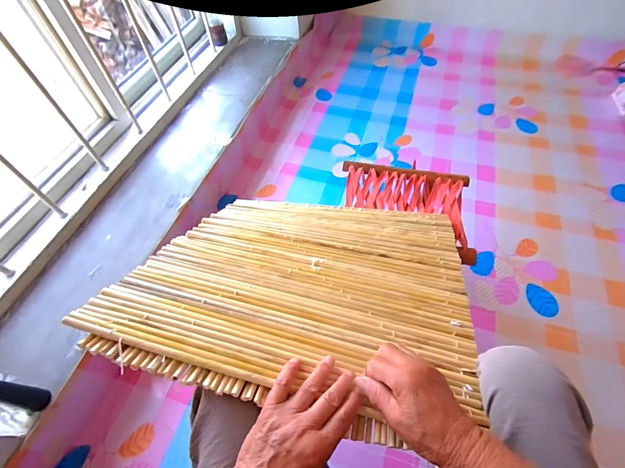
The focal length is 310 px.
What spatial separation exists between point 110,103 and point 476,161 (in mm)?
1115

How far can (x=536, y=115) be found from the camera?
117.0cm

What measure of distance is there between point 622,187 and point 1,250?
5.337 feet

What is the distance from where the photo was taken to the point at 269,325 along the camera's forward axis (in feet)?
1.279

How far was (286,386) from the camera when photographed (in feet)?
1.032

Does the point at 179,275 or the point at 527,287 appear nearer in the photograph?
the point at 179,275

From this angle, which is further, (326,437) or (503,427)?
(503,427)

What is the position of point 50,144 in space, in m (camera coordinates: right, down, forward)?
(-0.598, -0.204, 0.717)

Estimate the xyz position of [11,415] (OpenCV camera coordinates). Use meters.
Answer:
(-0.544, 0.327, 0.565)

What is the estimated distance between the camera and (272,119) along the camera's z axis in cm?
117.3

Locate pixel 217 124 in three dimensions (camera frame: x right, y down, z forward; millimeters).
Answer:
(-299, -347, 990)

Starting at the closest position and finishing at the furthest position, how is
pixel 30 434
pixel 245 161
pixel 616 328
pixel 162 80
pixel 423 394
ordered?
pixel 423 394 < pixel 30 434 < pixel 616 328 < pixel 162 80 < pixel 245 161

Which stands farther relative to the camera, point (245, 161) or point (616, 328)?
point (245, 161)

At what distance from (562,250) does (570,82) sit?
79.5 cm

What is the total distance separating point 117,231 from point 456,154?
3.441 ft

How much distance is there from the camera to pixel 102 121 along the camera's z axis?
852 mm

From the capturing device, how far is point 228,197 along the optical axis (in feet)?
3.228

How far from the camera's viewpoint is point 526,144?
105.5cm

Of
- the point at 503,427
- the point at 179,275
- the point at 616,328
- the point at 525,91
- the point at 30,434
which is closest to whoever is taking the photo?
the point at 503,427

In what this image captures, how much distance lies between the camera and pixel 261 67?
113.9 cm

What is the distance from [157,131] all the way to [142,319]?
29.84 inches

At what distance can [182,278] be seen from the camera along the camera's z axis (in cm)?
43.5

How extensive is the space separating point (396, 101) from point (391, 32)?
1.320 feet
